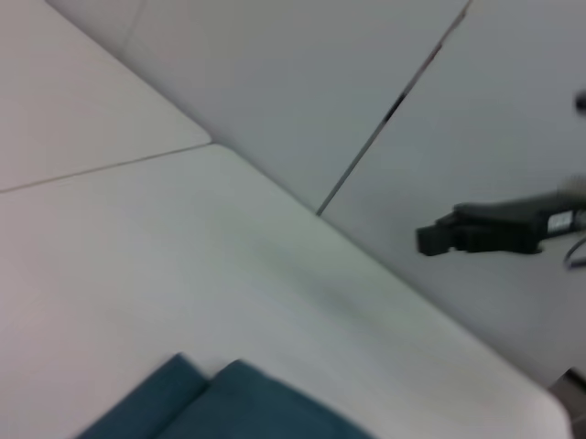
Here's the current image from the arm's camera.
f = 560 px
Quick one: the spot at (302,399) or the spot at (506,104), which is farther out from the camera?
spot at (506,104)

